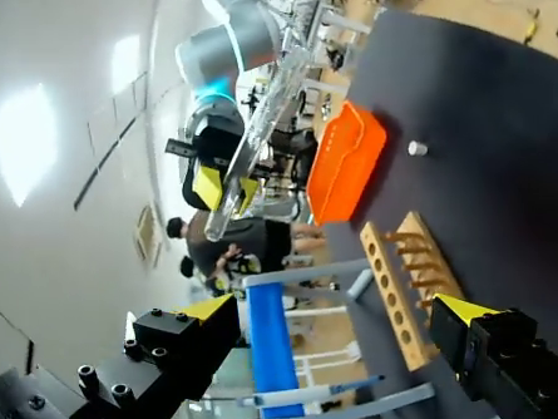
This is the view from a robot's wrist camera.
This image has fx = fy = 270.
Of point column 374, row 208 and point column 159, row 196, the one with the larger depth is point column 159, row 196.
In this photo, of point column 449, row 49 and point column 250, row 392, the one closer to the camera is point column 449, row 49.
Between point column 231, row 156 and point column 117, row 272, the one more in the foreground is point column 231, row 156.
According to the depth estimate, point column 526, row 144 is 0.197 m from the camera.
